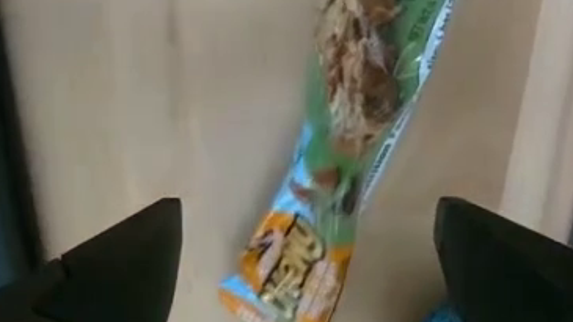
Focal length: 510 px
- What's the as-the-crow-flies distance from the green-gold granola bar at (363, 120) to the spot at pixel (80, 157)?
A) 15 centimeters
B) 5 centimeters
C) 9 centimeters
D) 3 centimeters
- C
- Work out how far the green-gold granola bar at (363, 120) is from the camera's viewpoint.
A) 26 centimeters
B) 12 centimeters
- B
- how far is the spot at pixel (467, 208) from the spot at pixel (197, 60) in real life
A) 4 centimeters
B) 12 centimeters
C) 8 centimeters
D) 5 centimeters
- C
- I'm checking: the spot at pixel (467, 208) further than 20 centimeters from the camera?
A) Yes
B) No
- B
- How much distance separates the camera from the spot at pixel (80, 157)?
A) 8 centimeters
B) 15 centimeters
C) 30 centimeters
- B
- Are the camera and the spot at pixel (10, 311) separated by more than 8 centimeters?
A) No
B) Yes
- A
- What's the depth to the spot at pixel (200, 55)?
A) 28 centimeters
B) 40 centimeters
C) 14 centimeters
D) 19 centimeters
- C
